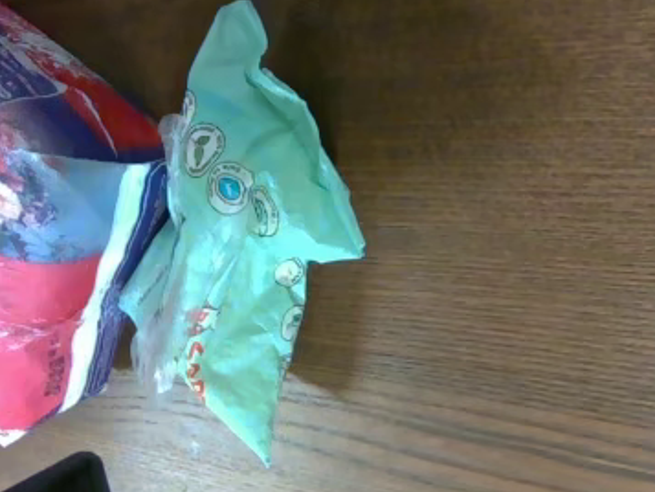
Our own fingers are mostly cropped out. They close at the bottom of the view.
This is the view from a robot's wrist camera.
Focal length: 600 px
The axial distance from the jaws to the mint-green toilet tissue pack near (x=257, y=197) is 7cm.
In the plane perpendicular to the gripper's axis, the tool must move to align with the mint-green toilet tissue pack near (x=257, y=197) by 4cm left and 3cm up.
